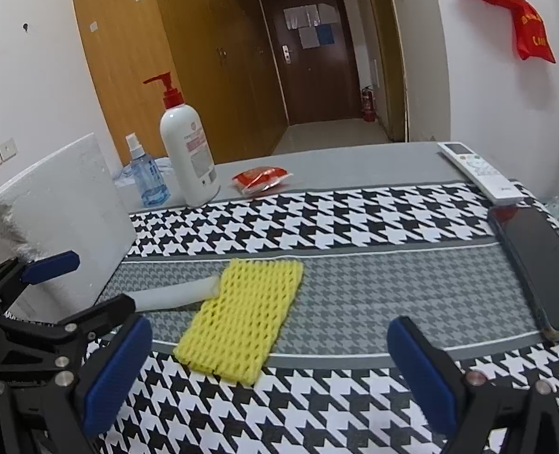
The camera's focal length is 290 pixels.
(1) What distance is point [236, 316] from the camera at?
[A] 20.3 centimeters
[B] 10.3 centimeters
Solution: [A] 20.3 centimeters
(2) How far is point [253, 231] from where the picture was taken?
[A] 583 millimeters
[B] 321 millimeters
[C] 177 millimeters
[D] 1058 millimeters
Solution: [B] 321 millimeters
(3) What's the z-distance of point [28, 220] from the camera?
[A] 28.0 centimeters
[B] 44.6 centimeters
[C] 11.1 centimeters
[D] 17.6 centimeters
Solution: [D] 17.6 centimeters
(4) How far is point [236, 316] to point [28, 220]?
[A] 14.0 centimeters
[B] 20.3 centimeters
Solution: [B] 20.3 centimeters
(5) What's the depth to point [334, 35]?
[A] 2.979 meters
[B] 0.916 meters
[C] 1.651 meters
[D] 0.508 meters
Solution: [A] 2.979 meters
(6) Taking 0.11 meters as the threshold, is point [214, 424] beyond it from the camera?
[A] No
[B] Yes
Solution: [B] Yes
